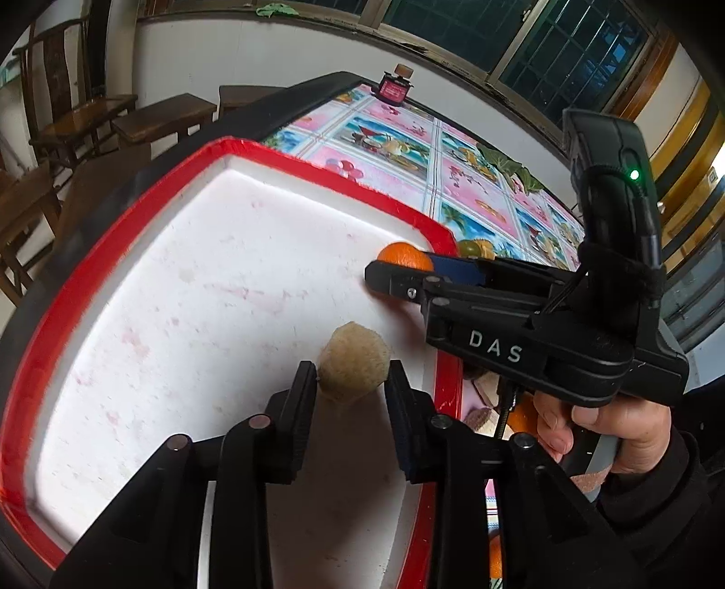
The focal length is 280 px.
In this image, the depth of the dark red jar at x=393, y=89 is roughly 16.9 inches.
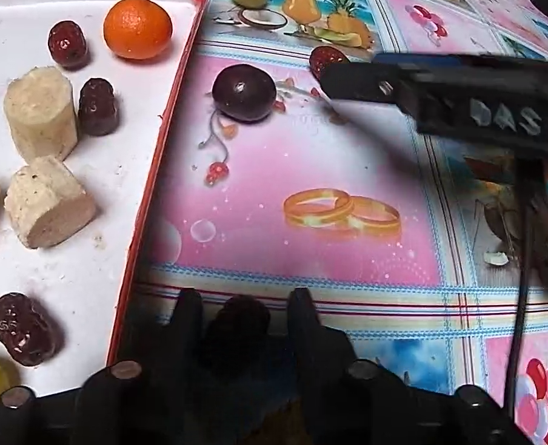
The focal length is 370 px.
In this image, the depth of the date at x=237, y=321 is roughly 4.8 inches.
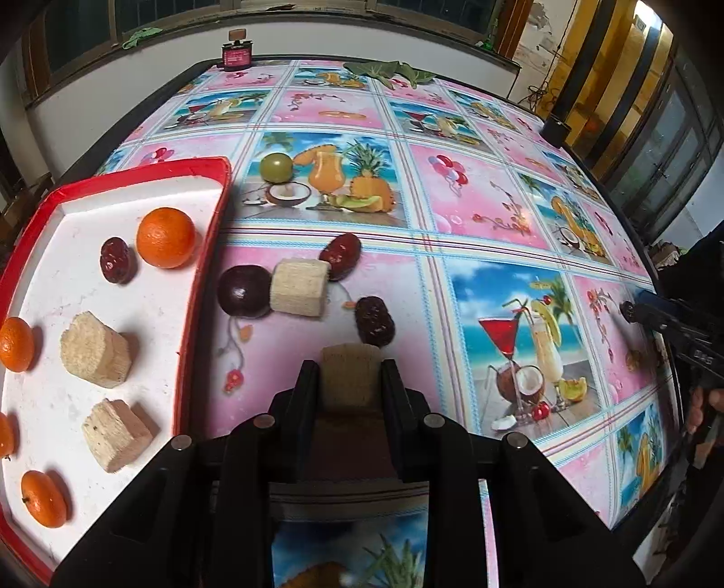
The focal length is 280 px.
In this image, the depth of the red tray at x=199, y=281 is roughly 4.5 inches.
